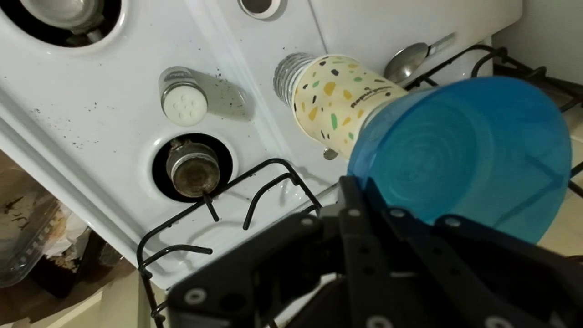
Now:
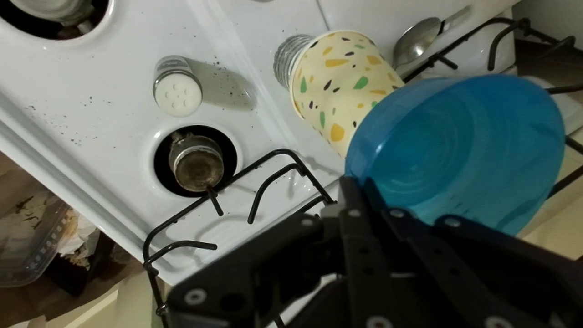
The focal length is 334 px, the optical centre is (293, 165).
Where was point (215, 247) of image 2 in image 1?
[210, 251]
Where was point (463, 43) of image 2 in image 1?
[447, 65]
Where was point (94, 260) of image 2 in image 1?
[82, 262]
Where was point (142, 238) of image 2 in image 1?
[135, 241]
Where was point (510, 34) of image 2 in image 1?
[489, 61]
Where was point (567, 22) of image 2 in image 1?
[540, 52]
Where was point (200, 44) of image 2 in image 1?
[204, 56]
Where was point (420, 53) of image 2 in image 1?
[408, 74]
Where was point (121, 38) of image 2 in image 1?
[129, 48]
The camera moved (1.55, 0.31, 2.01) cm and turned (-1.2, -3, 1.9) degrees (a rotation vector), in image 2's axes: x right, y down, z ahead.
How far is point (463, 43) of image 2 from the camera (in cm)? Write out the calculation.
Match in image 1: (447, 65)
Lens distortion: small
With the camera's turn undone = (447, 65) rotated by (1.2, 3, -1.9) degrees = (466, 49)
Disparity in y = 49 - 43 = 6 px, too small to triangulate
Estimated depth ≈ 45.1 cm
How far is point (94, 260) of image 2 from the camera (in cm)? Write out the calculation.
Match in image 1: (82, 262)
Lens distortion: small
With the camera's turn undone = (82, 262) rotated by (1.2, 3, -1.9) degrees = (110, 258)
Disparity in x = 110 - 94 = 16 px
Pixels from centre = 110 - 293 = -183 px
Depth = (focal length * move right - pixels from centre * move ahead) / disparity = (334 * 1.55 - (-183) * 2.01) / 16 = (517.7 - (-367.83)) / 16 = 885.53 / 16 = 55.3 cm
